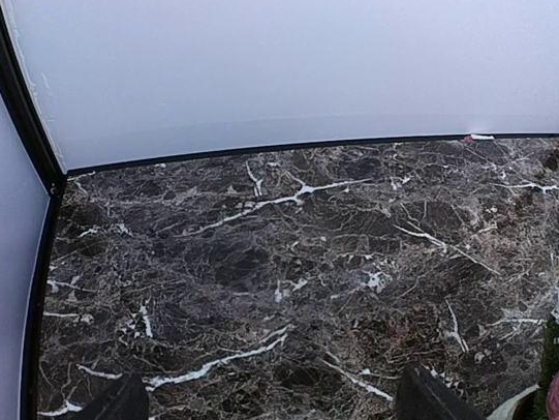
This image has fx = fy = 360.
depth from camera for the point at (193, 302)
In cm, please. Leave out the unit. 37.4
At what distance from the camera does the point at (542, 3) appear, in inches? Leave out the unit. 17.3
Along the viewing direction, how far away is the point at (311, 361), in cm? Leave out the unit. 34.0
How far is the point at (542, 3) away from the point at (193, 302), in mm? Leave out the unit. 743
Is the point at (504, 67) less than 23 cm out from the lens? no
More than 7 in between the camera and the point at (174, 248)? yes
